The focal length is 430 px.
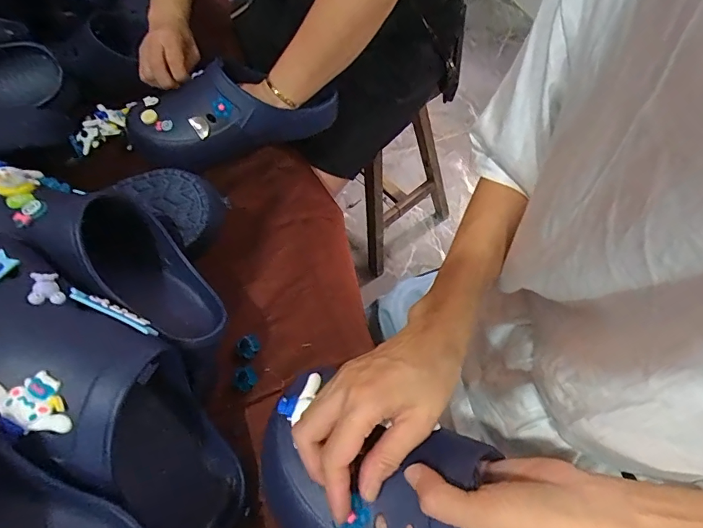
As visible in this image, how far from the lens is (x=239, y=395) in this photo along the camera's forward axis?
0.44 metres

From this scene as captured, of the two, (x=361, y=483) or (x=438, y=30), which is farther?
(x=438, y=30)

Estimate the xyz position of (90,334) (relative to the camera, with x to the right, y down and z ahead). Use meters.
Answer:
(-0.177, 0.048, 0.292)

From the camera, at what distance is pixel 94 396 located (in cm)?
27.3

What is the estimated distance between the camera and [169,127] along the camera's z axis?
56.6cm

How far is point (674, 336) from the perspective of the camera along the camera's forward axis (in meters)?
0.21

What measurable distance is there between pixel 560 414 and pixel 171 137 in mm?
542

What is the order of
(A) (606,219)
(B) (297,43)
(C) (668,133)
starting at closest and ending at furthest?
(C) (668,133) → (A) (606,219) → (B) (297,43)

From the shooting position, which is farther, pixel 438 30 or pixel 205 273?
pixel 438 30

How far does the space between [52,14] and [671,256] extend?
104.3 centimetres

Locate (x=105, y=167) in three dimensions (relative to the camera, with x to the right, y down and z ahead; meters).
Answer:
(-0.362, -0.142, 0.633)

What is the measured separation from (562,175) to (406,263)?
983 mm

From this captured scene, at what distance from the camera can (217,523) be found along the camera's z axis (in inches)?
13.87

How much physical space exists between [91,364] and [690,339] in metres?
0.34

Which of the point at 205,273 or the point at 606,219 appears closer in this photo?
the point at 606,219

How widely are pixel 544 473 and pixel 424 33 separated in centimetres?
66.5

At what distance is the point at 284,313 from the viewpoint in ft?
1.56

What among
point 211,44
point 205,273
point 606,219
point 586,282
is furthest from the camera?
point 211,44

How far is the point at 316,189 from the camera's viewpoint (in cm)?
58.3

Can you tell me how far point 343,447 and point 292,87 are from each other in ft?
1.53

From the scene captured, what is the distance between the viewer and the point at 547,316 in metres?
0.38

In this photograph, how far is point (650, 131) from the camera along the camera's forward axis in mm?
205

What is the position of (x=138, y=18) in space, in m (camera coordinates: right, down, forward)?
(-0.392, -0.450, 0.789)
